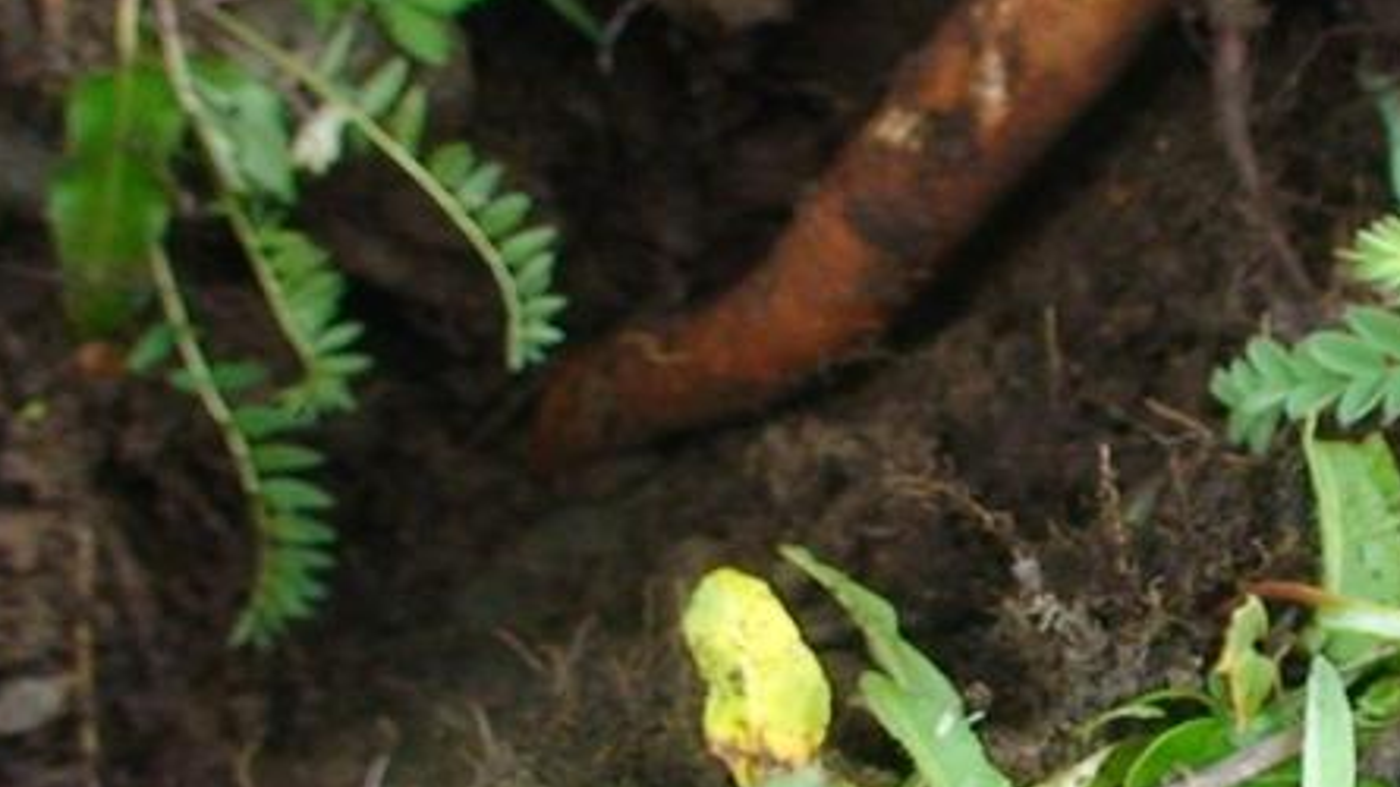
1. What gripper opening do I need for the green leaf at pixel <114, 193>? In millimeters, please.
Approximately 15 mm
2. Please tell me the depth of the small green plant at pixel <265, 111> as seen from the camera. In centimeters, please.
Approximately 44.2 cm
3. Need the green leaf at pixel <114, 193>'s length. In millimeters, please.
Approximately 35 mm
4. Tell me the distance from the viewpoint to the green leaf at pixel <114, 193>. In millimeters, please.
Approximately 435 mm
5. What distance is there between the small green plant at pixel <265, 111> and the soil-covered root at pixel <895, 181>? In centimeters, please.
Approximately 8.5 cm
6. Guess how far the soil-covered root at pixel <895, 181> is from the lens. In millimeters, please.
Approximately 464 mm
